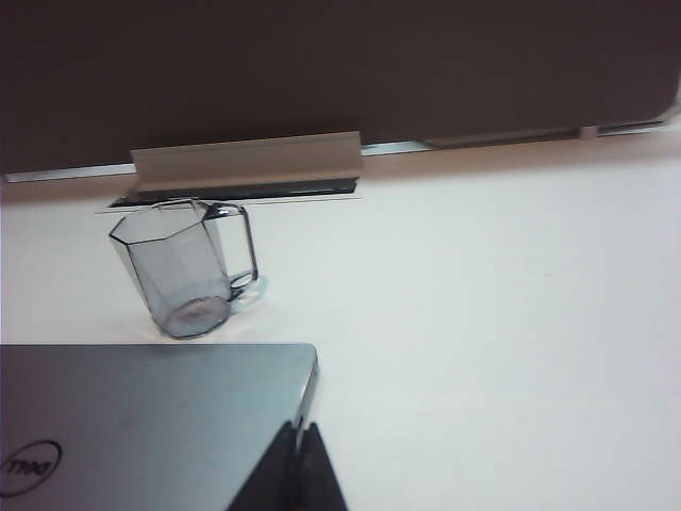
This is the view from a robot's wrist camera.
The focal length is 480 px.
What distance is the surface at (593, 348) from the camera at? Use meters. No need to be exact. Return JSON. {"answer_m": 0.35}
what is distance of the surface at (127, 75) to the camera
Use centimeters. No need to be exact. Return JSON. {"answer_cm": 72}
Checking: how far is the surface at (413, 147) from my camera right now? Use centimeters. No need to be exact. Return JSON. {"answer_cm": 75}
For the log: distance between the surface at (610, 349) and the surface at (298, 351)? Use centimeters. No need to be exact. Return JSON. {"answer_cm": 22}
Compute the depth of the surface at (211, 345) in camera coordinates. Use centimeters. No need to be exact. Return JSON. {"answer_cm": 38}
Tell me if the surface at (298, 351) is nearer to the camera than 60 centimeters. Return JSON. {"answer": true}
